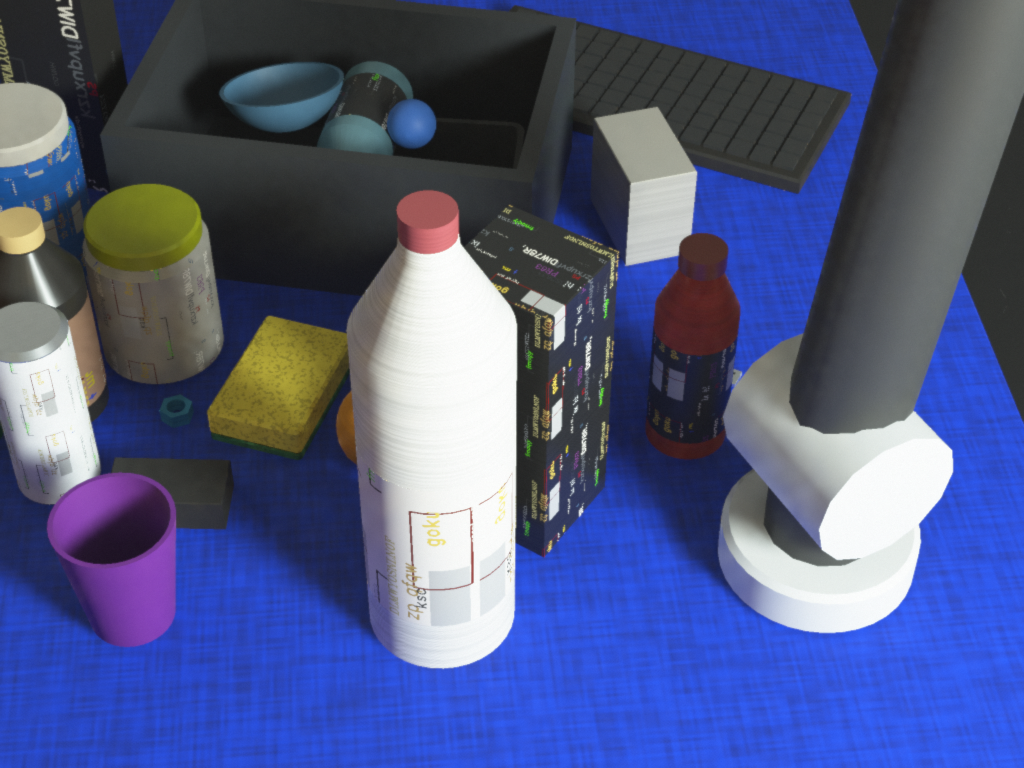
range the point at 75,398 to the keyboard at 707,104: 0.59m
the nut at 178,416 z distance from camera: 1.21m
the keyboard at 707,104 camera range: 1.45m
